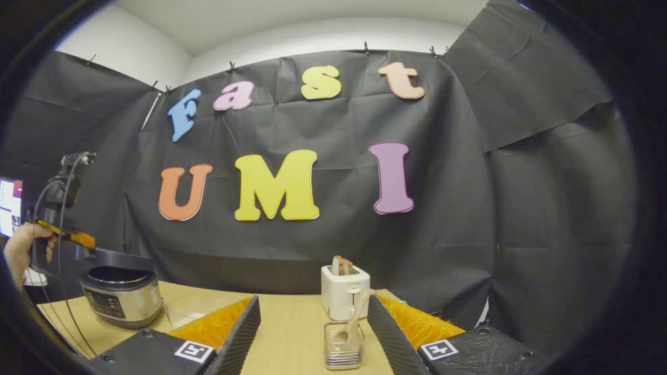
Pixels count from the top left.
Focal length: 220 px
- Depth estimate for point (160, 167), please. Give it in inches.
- The camera is 36.8 in from point (160, 167).
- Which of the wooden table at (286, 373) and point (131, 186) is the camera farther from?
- I'd go with point (131, 186).
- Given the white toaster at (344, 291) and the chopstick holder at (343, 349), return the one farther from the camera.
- Farther: the white toaster
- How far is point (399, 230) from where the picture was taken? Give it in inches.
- 31.7 in from the camera.
